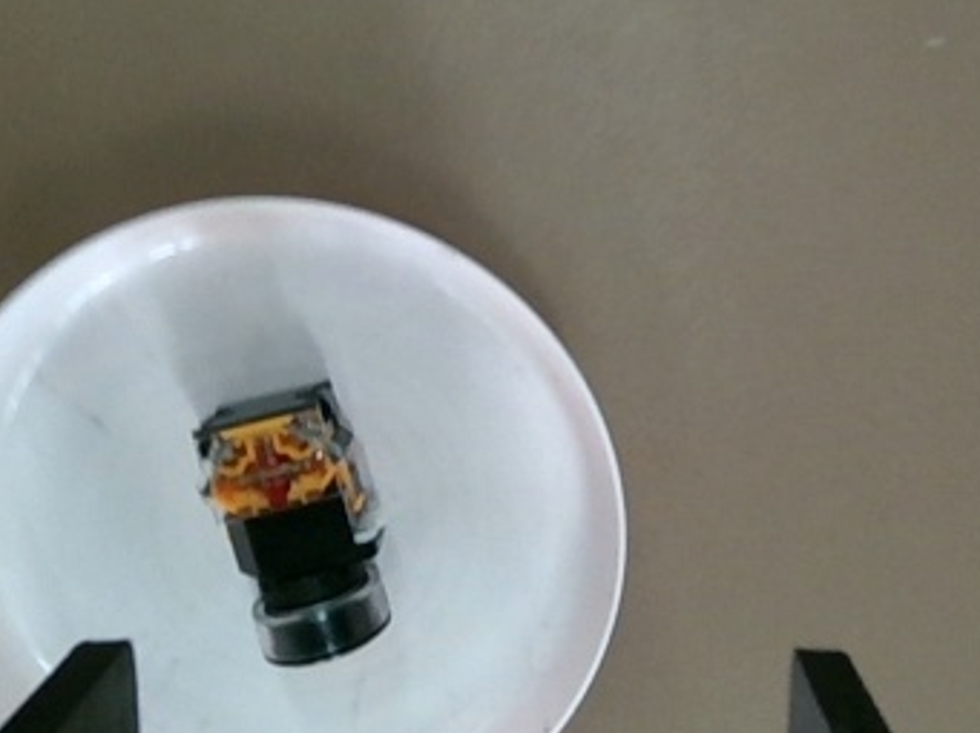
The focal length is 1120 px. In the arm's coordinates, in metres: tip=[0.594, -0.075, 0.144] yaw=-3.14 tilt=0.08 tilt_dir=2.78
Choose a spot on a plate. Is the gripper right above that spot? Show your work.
Plate: pixel (472, 412)
Going straight down, the gripper lands at: (462, 417)
Error right in the picture ≈ 0.003 m
Error up in the picture ≈ 0.001 m
Picture right, in the arm's axes = (cos(yaw), sin(yaw)) = (cos(-3.14), sin(-3.14)) = (-1.000, -0.002)
Picture up, in the arm's axes = (-sin(yaw), cos(yaw)) = (0.002, -1.000)
Move = error right * picture right + error up * picture up = 0.003 * (-1.000, -0.002) + 0.001 * (0.002, -1.000) = (-0.003, -0.001) m
New position = tip + move = (0.594, -0.075) + (-0.003, -0.001) = (0.591, -0.076) m
Distance to move = sqrt((-0.003)^2 + (-0.001)^2) = 0.003 m
Lined up (within 0.02 m)? 0.003 < 0.02, so yes
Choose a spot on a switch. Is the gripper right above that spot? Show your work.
Switch: pixel (291, 515)
Going straight down, the gripper lands at: (462, 417)
Error right in the picture ≈ -0.043 m
Error up in the picture ≈ -0.018 m
Picture right, in the arm's axes = (cos(yaw), sin(yaw)) = (cos(-3.14), sin(-3.14)) = (-1.000, -0.002)
Picture up, in the arm's axes = (-sin(yaw), cos(yaw)) = (0.002, -1.000)
Move = error right * picture right + error up * picture up = -0.043 * (-1.000, -0.002) + (-0.018) * (0.002, -1.000) = (0.043, 0.018) m
New position = tip + move = (0.594, -0.075) + (0.043, 0.018) = (0.637, -0.057) m
Distance to move = sqrt(0.043^2 + 0.018^2) = 0.047 m
Lined up (within 0.02 m)? 0.047 >= 0.02, so no
